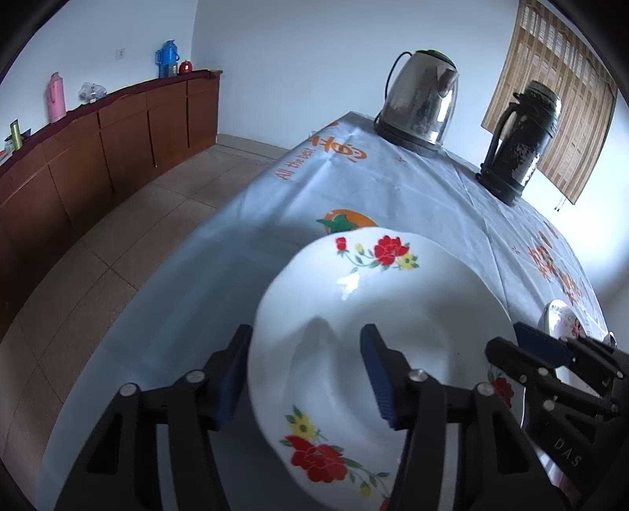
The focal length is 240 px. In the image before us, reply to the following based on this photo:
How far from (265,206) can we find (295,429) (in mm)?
170

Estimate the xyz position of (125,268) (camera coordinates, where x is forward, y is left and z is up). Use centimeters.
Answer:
(100.6, 96.1, 0.4)

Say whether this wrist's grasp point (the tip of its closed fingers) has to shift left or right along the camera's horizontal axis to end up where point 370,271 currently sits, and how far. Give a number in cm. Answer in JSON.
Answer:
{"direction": "right", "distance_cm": 4.1}

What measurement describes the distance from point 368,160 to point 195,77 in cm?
193.0

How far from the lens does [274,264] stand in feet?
0.527

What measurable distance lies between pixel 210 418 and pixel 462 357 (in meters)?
0.155

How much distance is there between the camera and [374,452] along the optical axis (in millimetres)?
87

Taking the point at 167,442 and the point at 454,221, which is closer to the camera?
the point at 167,442

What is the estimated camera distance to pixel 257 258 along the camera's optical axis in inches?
6.34

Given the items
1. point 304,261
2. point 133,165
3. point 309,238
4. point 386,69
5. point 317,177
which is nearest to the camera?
point 304,261

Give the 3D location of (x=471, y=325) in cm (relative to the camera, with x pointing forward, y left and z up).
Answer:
(13.8, -11.6, -4.0)

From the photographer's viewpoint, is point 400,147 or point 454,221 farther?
point 400,147

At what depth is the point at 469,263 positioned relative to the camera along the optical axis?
21.1 cm

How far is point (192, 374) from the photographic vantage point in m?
0.074

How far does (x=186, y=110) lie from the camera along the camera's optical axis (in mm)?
1447

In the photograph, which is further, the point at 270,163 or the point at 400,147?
the point at 270,163

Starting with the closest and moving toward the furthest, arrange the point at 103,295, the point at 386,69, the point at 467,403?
the point at 467,403 → the point at 103,295 → the point at 386,69

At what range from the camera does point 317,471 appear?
2.58 inches

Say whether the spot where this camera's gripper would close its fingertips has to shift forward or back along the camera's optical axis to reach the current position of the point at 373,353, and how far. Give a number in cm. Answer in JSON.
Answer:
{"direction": "back", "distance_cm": 3.5}

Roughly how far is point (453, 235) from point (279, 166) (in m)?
0.213

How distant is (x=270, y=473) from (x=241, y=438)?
22mm

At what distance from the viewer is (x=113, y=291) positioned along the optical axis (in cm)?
91.0

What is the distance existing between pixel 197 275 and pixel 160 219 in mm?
1437

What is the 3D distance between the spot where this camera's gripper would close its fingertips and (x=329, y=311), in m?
0.017

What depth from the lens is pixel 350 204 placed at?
0.749 ft

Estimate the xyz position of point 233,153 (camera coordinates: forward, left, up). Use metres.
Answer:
(1.933, 0.667, 1.043)

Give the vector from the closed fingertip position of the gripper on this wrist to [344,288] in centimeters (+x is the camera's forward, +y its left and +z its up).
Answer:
(1.3, -2.3, 2.3)
